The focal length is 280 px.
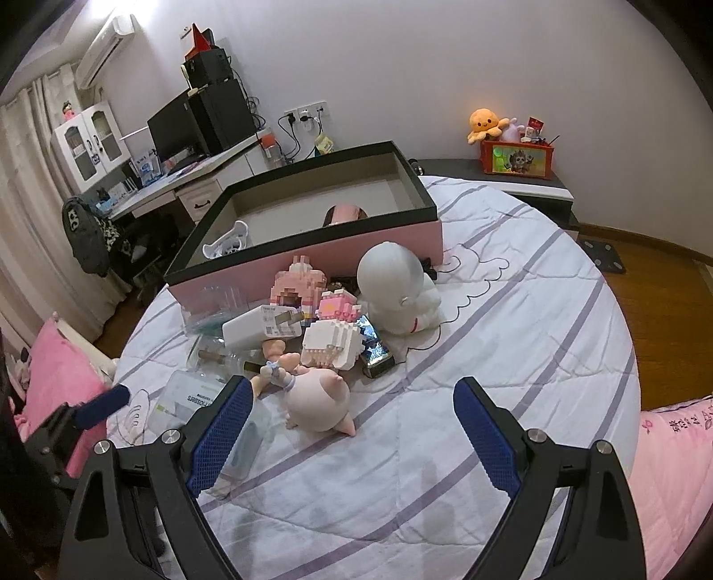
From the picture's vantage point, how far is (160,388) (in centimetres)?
21.3

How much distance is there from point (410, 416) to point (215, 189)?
124.2 cm

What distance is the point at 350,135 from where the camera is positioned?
4.036ft

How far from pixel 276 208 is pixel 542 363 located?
0.402 m

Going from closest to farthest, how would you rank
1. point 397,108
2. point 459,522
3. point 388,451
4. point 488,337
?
point 459,522 < point 388,451 < point 488,337 < point 397,108

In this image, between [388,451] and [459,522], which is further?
[388,451]

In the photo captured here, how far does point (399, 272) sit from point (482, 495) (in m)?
0.139

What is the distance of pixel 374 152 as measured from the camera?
37.0 cm

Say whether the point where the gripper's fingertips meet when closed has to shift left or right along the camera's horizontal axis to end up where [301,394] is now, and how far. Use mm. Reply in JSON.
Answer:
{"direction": "left", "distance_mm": 30}

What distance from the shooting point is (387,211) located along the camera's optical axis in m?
0.318

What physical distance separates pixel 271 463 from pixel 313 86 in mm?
1506

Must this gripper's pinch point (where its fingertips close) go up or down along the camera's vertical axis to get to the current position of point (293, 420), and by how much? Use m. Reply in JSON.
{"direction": "down", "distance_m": 0.035}

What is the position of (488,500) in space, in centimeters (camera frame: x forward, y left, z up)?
(10.7, -7.4, -10.5)

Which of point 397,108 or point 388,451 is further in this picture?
point 397,108

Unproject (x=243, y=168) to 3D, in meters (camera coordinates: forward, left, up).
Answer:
(1.152, 0.527, 0.669)

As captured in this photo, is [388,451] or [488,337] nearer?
[388,451]

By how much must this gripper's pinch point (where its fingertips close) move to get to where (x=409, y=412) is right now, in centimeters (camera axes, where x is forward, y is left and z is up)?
(2.9, -3.5, -2.9)

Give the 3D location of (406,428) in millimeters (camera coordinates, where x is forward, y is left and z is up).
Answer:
(152, -33, -73)

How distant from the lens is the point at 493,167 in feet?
3.150

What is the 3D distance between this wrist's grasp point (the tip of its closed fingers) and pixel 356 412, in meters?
0.050

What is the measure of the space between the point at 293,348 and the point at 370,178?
0.304 metres

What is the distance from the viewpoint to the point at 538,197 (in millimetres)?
838

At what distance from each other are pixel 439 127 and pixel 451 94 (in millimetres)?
189

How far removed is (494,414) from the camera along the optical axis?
79mm

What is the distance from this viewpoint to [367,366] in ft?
0.581

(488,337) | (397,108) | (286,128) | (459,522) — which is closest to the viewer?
(459,522)

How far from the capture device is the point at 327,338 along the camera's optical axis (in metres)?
0.169
